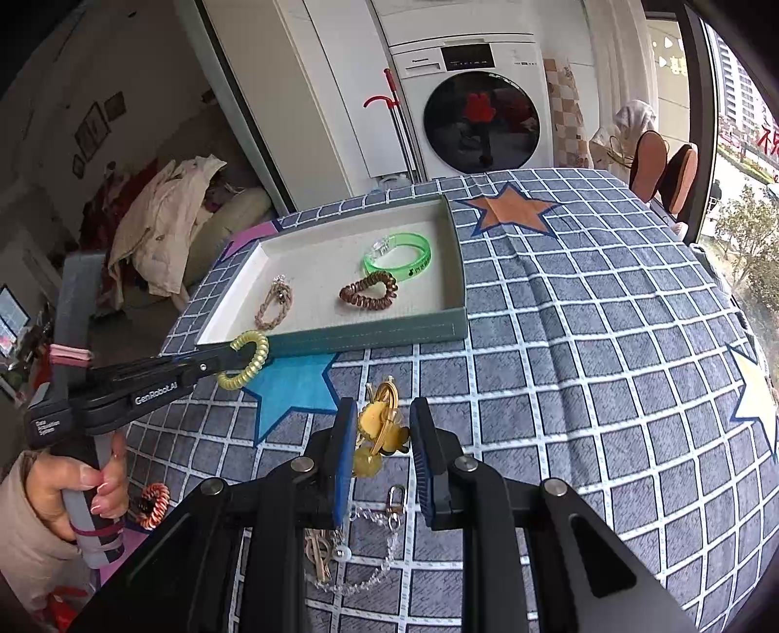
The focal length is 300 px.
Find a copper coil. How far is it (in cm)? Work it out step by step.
Pixel: (350, 293)
Opposite edges: (352, 304), (396, 281)
Size in pixels = √((396 − 352)² + (304 − 281)²) = 50 px
Physical size ≈ 4.7 cm
Distance from the camera = focal length × physical size / size in pixels = 300 × 4.7 / 50 = 28.2 cm
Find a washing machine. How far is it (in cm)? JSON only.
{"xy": [477, 97], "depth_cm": 87.0}
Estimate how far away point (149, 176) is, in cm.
130.7
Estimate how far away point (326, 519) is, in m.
0.060
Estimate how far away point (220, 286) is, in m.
0.450
